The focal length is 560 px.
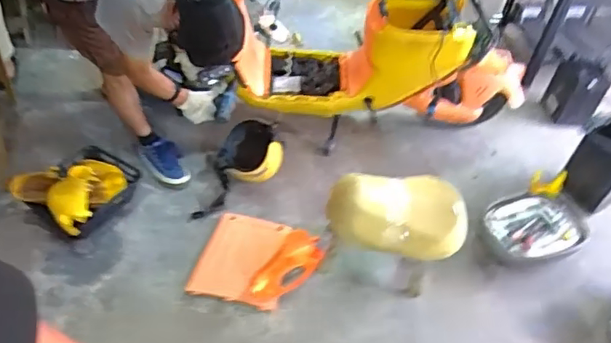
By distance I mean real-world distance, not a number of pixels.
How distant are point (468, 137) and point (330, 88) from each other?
2.246 feet

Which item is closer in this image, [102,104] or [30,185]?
[30,185]

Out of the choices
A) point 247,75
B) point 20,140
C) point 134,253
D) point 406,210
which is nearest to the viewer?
point 406,210

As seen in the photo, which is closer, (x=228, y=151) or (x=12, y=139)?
(x=228, y=151)

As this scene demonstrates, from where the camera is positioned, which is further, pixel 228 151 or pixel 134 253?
pixel 228 151

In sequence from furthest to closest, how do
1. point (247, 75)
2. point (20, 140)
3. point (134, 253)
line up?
point (20, 140), point (247, 75), point (134, 253)

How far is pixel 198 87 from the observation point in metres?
1.87

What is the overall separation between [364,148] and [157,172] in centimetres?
78.1

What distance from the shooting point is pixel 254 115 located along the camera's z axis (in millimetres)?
2203

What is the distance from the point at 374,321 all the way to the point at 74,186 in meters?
1.02

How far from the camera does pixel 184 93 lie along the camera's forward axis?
1798mm

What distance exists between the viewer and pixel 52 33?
2.55 metres

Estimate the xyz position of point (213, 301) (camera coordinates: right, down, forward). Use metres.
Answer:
(-0.279, 0.393, 1.680)

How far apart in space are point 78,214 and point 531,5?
216.6cm

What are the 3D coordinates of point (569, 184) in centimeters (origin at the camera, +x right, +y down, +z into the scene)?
(101.7, 5.2, 214.1)

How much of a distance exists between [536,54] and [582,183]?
2.603 feet

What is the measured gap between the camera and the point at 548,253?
1.86m

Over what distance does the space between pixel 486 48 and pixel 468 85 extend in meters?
0.17

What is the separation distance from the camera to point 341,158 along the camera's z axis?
210.6cm

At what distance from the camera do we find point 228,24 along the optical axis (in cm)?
135.9

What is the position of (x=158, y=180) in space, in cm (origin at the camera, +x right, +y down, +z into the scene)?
(-53.3, 3.3, 201.9)

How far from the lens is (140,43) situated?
1530 mm

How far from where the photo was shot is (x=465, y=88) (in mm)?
2117
